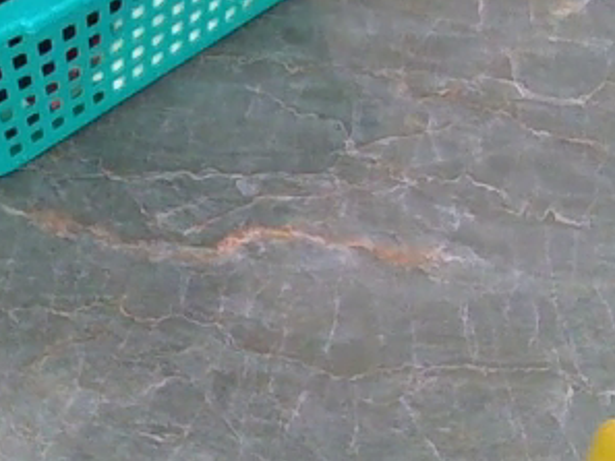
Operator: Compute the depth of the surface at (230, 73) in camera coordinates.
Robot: 37.0cm
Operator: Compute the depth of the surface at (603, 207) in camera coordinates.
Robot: 33.1cm
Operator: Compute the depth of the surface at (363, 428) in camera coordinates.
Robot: 28.0cm
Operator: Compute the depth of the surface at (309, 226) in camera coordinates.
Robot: 32.5cm
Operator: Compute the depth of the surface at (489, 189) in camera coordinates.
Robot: 33.6cm
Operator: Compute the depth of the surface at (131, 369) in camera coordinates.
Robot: 28.9cm
